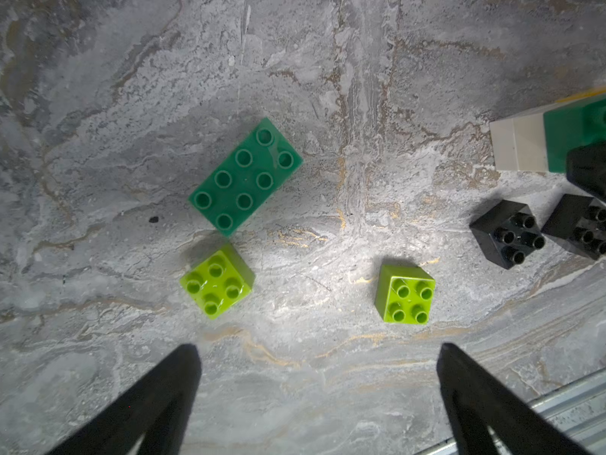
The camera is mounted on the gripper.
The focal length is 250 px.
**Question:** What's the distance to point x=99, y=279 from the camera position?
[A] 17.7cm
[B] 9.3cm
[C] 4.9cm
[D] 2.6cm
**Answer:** [A]

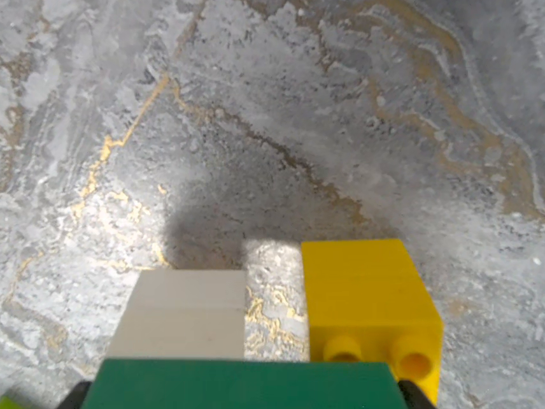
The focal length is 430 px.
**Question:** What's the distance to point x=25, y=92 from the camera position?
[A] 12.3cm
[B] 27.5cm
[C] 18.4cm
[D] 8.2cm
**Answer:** [A]

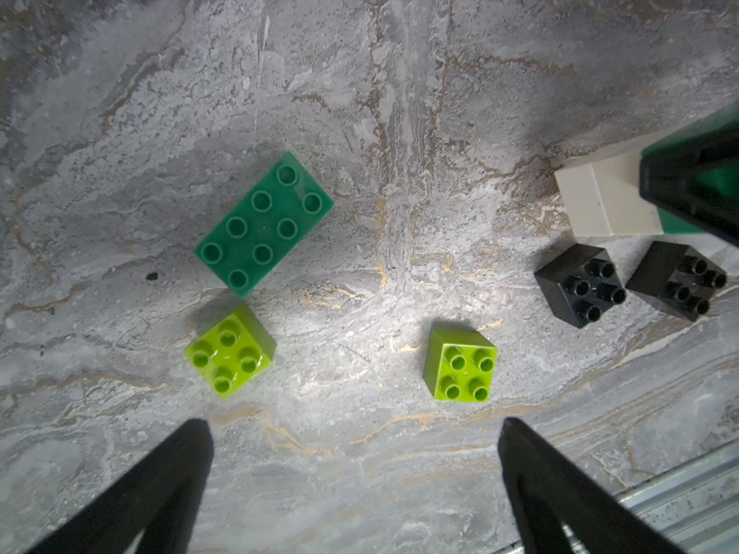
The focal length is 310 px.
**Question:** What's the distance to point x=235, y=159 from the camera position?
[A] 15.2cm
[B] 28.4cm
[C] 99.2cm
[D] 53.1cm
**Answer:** [A]

